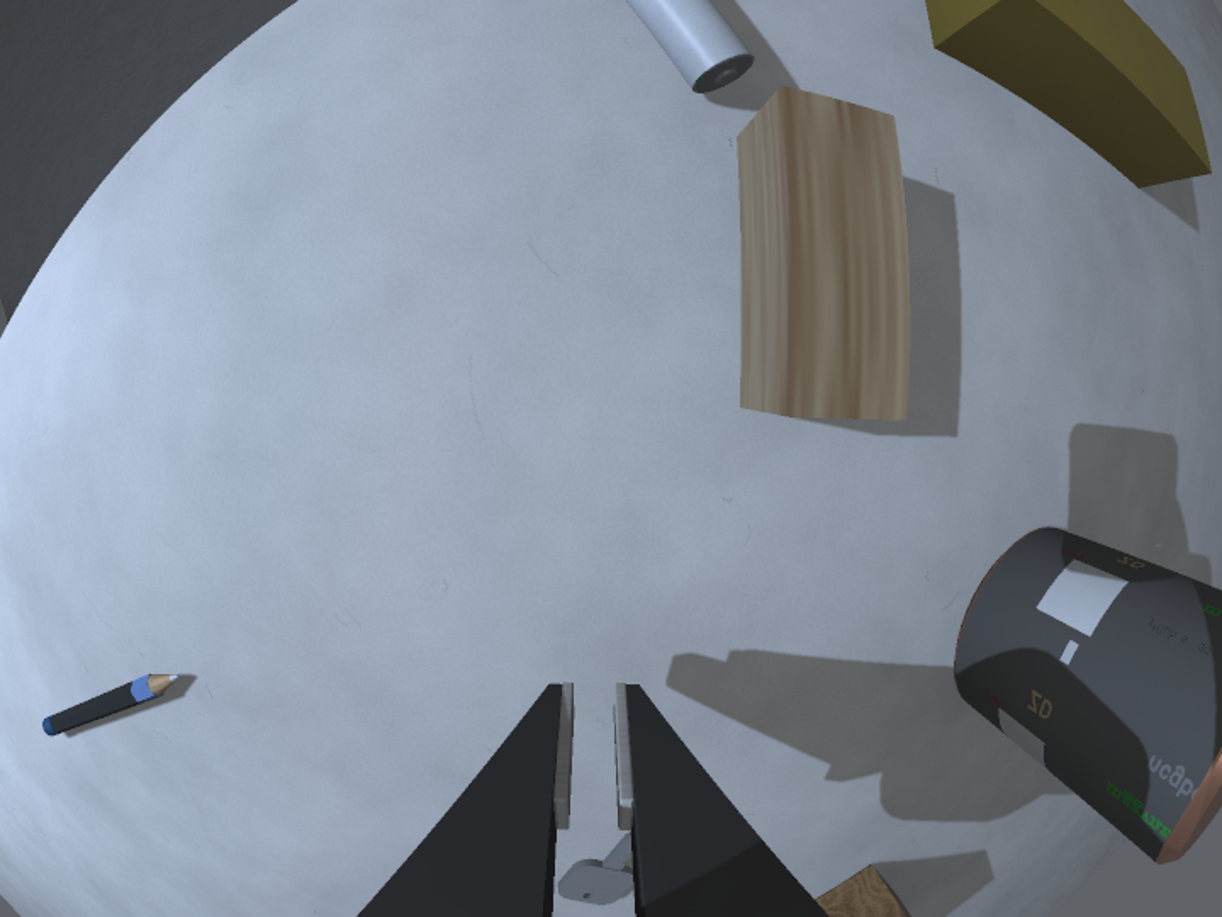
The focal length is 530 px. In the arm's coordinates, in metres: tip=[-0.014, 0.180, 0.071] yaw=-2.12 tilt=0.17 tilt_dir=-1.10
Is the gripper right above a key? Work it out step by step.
Key: at (599, 877)
Spot straight below the gripper: (586, 646)
Offset right in the image ≈ 0.004 m
Offset up in the image ≈ -0.098 m
Image right, in the arm's axes = (cos(yaw), sin(yaw)) = (cos(-2.12), sin(-2.12)) = (-0.522, -0.853)
Image up, in the arm's axes = (-sin(yaw), cos(yaw)) = (0.853, -0.522)
Move = offset right × image right + offset up × image up = 0.004 × (-0.522, -0.853) + (-0.098) × (0.853, -0.522) = (-0.086, 0.048) m
New position = tip + move = (-0.014, 0.180) + (-0.086, 0.048) = (-0.100, 0.228) m
Length of the move = √((-0.086)² + 0.048²) = 0.098 m
Lined up (within 0.02 m)? 0.098 ≥ 0.02, so no
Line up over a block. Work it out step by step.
Block: at (824, 260)
Spot straight below the gripper: (586, 646)
Offset right in the image ≈ 0.044 m
Offset up in the image ≈ 0.095 m
Image right, in the arm's axes = (cos(yaw), sin(yaw)) = (cos(-2.12), sin(-2.12)) = (-0.522, -0.853)
Image up, in the arm's axes = (-sin(yaw), cos(yaw)) = (0.853, -0.522)
Move = offset right × image right + offset up × image up = 0.044 × (-0.522, -0.853) + 0.095 × (0.853, -0.522) = (0.058, -0.087) m
New position = tip + move = (-0.014, 0.180) + (0.058, -0.087) = (0.044, 0.093) m
Length of the move = √(0.058² + (-0.087)²) = 0.105 m
Lined up already (within 0.02 m)? 0.105 ≥ 0.02, so no
